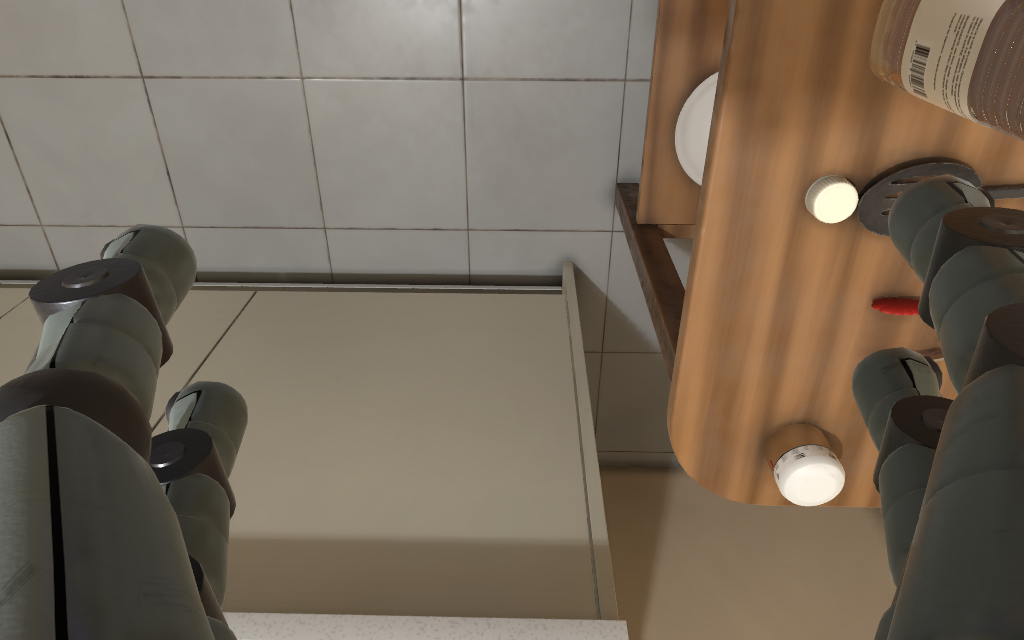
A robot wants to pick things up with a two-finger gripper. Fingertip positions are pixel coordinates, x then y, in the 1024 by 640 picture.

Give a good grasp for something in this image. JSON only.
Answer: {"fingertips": [[763, 478], [844, 447]]}

